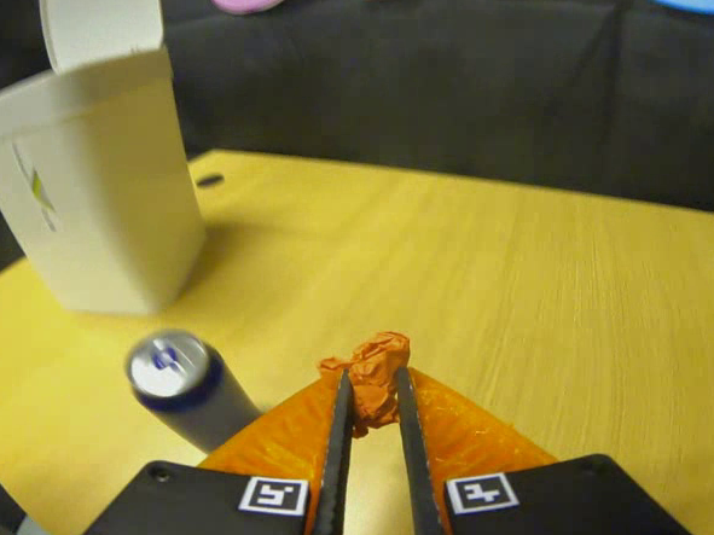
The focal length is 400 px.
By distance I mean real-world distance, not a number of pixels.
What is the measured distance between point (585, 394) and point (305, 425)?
0.861ft

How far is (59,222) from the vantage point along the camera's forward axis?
298 mm

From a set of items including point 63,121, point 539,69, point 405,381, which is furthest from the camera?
point 539,69

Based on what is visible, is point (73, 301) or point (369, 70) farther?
point (369, 70)

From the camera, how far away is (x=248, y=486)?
74 millimetres

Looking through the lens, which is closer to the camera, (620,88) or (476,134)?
(620,88)

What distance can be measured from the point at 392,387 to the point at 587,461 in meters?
0.08

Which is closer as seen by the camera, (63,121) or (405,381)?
(405,381)

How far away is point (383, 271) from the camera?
17.36 inches

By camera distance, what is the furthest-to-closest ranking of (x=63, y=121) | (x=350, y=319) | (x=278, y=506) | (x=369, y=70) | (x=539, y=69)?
(x=369, y=70) → (x=539, y=69) → (x=350, y=319) → (x=63, y=121) → (x=278, y=506)

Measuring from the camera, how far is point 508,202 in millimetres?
545

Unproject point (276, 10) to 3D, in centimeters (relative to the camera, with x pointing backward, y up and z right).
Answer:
(-58.3, 53.8, -15.7)

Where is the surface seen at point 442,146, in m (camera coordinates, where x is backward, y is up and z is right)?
(-0.653, 0.239, 0.150)

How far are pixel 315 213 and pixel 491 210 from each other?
0.25m

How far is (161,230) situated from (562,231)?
0.48 meters

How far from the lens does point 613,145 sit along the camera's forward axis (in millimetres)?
514

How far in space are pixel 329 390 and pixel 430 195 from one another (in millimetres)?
497

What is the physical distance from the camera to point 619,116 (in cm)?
47.8

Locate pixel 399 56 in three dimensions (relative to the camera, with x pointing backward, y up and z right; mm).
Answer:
(-570, 395, 68)

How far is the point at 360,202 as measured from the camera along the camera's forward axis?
588 mm

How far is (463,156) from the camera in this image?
64.8 cm

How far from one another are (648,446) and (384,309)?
0.29 metres

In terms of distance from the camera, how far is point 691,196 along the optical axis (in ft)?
1.61
